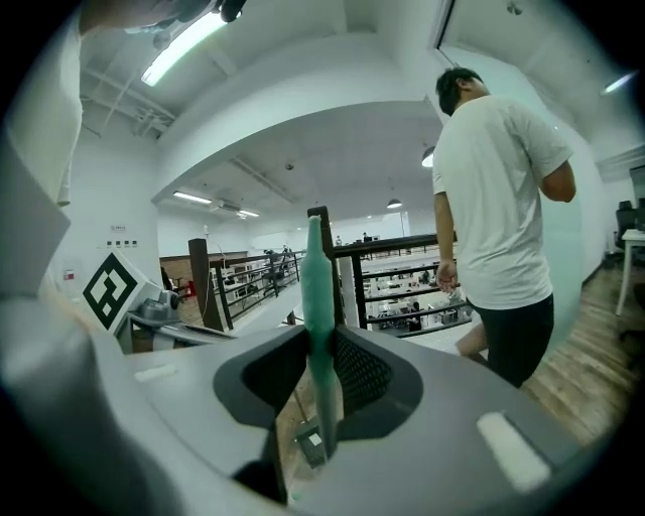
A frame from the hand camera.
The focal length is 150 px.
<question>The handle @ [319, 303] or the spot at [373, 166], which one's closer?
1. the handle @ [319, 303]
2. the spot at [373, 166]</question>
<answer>1.</answer>
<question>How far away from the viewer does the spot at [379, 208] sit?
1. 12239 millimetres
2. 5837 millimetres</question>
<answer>2.</answer>
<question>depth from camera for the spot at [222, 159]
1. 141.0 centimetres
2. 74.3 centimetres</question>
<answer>1.</answer>
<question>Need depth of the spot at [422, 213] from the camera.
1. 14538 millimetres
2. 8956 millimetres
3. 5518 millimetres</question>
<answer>3.</answer>
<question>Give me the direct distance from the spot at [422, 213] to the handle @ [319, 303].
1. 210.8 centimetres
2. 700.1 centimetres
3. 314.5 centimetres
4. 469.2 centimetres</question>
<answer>2.</answer>
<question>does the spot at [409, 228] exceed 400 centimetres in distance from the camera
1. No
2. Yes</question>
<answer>2.</answer>
